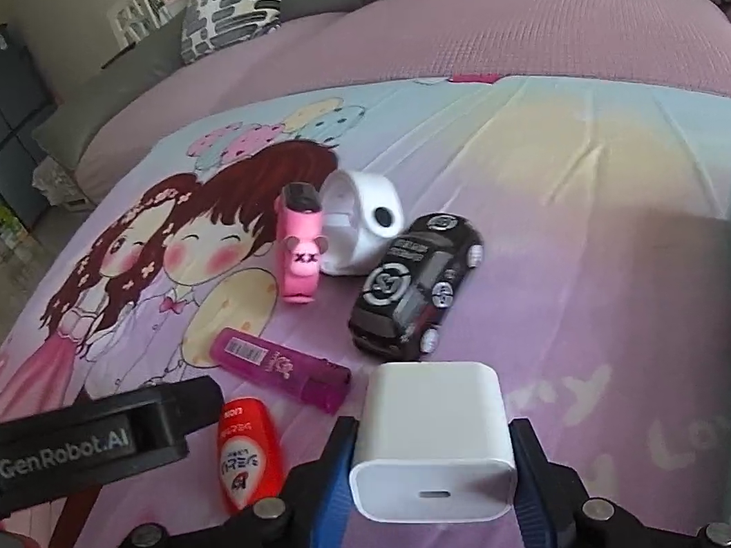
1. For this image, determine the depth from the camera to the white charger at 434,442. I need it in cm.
10 cm
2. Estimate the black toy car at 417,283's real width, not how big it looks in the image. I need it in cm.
3 cm
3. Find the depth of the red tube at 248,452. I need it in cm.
14 cm
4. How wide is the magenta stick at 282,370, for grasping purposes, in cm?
2 cm
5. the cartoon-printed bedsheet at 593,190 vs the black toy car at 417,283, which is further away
the cartoon-printed bedsheet
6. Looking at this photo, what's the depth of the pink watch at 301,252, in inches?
7 in
